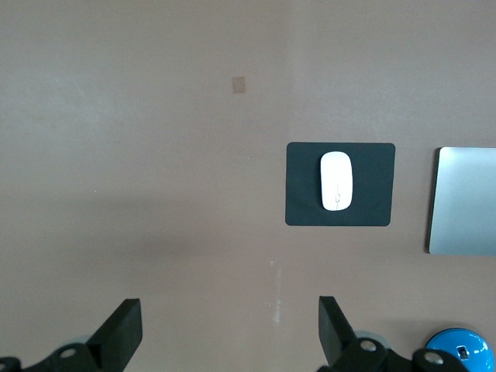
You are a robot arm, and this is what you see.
Quick check: width of the mouse seen at <336, 173>?

approximately 5.9 centimeters

What would the mouse seen at <336, 173> measure tip to tip?

approximately 11.3 centimeters

The mouse seen at <336, 173> is how far from the camera?

approximately 55.9 centimeters

